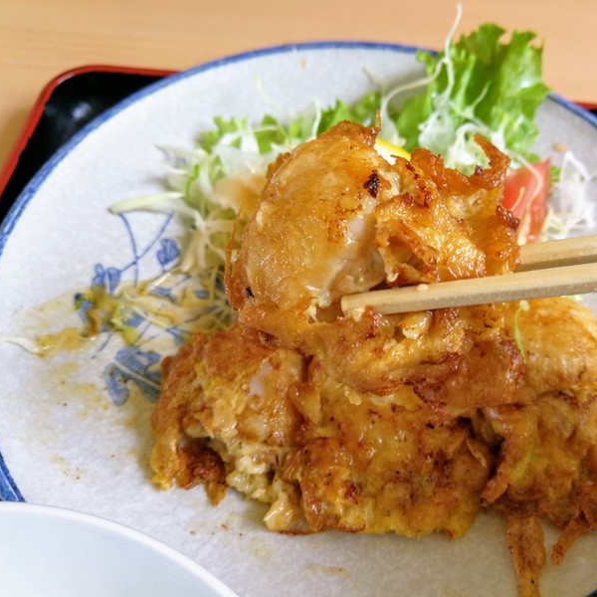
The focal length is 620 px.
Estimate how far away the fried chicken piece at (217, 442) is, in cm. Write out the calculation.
Edges: (193, 336), (305, 530)
True span ≈ 6.1 cm
Span in the image = √((305 − 193)² + (530 − 336)²) = 224 px
Distance = focal length × true span / span in the image = 620 × 6.1 / 224 = 16.9 cm
